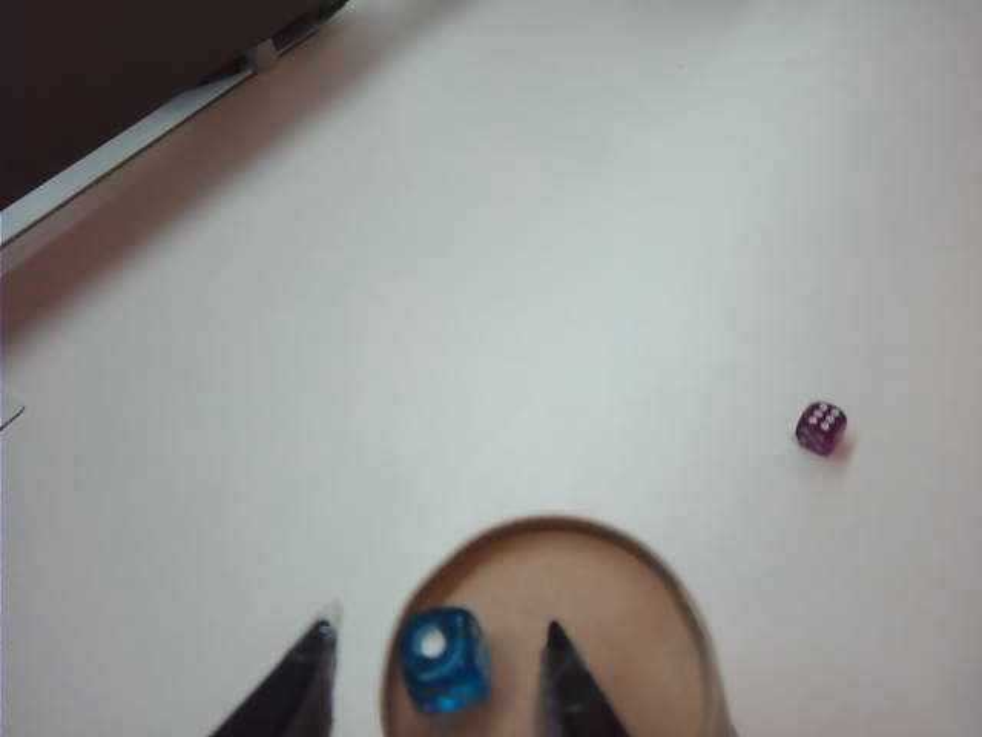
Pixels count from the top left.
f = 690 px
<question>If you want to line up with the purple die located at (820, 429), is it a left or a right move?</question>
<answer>right</answer>
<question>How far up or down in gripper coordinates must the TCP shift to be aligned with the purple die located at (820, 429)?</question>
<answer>down by 4.4 centimetres</answer>
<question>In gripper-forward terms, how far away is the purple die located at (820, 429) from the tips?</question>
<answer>12.1 centimetres</answer>
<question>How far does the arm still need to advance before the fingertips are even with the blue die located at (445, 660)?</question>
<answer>0.8 centimetres</answer>
